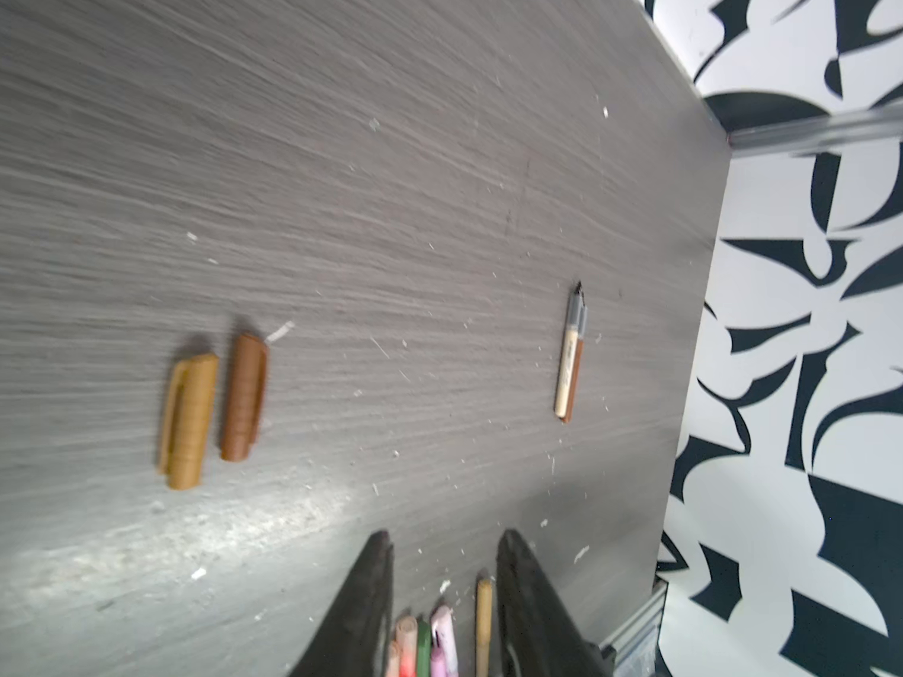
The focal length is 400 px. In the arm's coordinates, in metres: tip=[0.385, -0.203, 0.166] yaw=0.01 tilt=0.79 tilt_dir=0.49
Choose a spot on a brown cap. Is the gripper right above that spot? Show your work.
Brown cap: at (245, 399)
Going straight down, the gripper lands at: (255, 412)
Error right in the picture ≈ -0.005 m
Error up in the picture ≈ 0.007 m
Picture right, in the arm's axes = (cos(yaw), sin(yaw)) = (cos(0.01), sin(0.01)) = (1.000, 0.010)
Picture up, in the arm's axes = (-sin(yaw), cos(yaw)) = (-0.010, 1.000)
Move = error right · picture right + error up · picture up = -0.005 · (1.000, 0.010) + 0.007 · (-0.010, 1.000) = (-0.005, 0.007) m
Target = tip + move = (0.385, -0.203) + (-0.005, 0.007) = (0.380, -0.196) m
Distance to move = √((-0.005)² + 0.007²) = 0.009 m
Lined up (within 0.02 m)? 0.009 < 0.02, so yes
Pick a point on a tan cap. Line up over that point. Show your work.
Tan cap: at (186, 420)
Going straight down, the gripper lands at: (255, 412)
Error right in the picture ≈ -0.029 m
Error up in the picture ≈ 0.002 m
Picture right, in the arm's axes = (cos(yaw), sin(yaw)) = (cos(0.01), sin(0.01)) = (1.000, 0.010)
Picture up, in the arm's axes = (-sin(yaw), cos(yaw)) = (-0.010, 1.000)
Move = error right · picture right + error up · picture up = -0.029 · (1.000, 0.010) + 0.002 · (-0.010, 1.000) = (-0.029, 0.002) m
Target = tip + move = (0.385, -0.203) + (-0.029, 0.002) = (0.356, -0.201) m
Distance to move = √((-0.029)² + 0.002²) = 0.029 m
Lined up before moving (within 0.02 m)? 0.029 ≥ 0.02, so no
